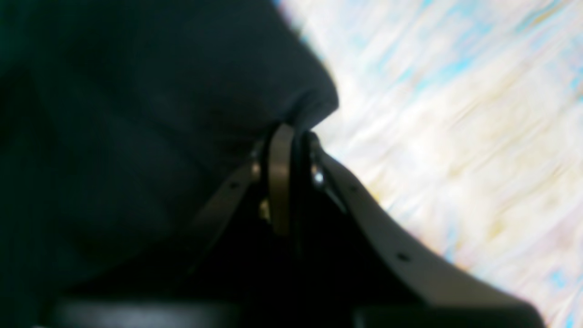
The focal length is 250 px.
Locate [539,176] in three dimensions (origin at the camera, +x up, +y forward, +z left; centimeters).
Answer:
(-0.7, 14.1, -14.2)

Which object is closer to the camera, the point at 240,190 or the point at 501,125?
the point at 240,190

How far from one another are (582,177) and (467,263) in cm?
8.7

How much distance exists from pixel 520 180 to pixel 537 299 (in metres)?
0.06

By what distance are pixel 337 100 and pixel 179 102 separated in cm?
9.2

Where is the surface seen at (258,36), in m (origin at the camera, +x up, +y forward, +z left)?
(0.075, 0.146, 0.020)

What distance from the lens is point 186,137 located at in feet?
0.47

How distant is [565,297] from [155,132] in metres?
0.24

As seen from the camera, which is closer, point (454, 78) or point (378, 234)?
point (378, 234)

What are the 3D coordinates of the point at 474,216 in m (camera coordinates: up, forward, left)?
(-0.029, 0.137, -0.101)

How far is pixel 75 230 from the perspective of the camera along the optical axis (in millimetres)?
136

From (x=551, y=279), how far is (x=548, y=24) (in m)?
0.16

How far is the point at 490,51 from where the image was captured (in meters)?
0.15

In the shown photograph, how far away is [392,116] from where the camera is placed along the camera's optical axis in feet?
0.48

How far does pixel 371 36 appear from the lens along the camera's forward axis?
154 mm

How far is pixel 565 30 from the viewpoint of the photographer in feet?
0.52

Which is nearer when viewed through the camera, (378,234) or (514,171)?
(378,234)

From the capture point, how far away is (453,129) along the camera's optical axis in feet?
0.48

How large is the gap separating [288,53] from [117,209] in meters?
0.13

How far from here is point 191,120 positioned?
143 mm

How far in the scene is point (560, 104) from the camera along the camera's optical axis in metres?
0.15
